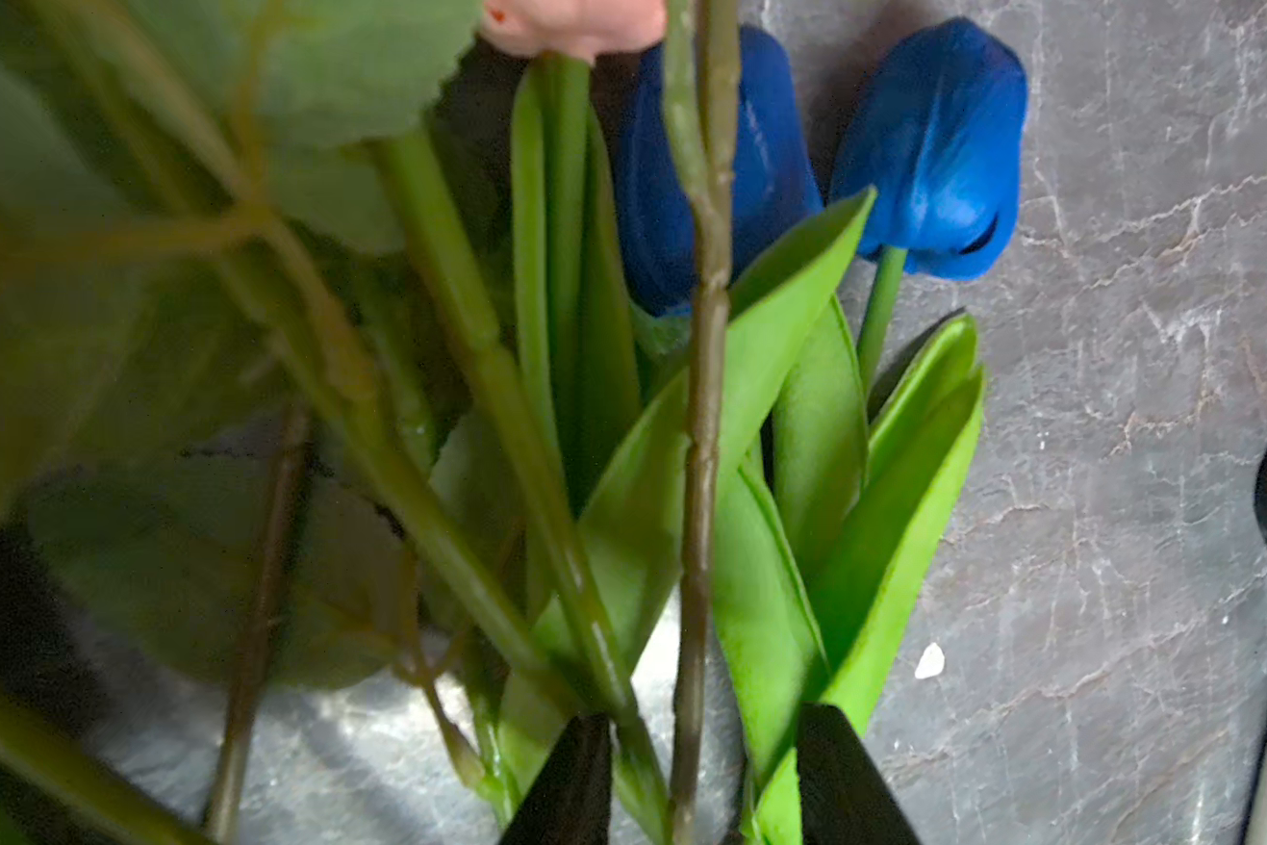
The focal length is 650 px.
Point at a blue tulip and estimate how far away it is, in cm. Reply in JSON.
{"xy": [934, 130], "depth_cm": 10.9}
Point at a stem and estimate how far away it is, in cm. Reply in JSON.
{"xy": [882, 298], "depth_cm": 12.5}
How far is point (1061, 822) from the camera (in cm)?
19.3
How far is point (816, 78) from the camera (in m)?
0.128
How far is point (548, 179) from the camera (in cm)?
9.2
